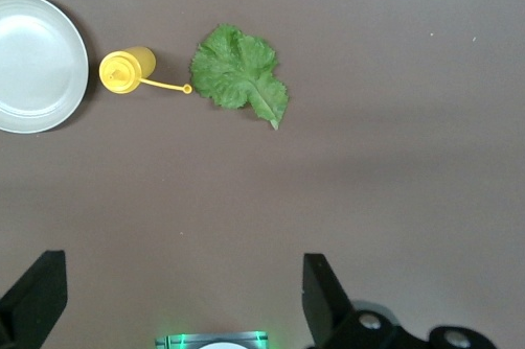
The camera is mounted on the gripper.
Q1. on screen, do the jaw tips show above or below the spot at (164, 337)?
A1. Above

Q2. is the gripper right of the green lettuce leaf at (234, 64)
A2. No

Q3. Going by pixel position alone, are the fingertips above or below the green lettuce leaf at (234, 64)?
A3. Below

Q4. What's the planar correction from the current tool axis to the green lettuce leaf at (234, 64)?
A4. Right by 4.3 cm, then up by 8.4 cm

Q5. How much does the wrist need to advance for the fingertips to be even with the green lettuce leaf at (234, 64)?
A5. 42.9 cm

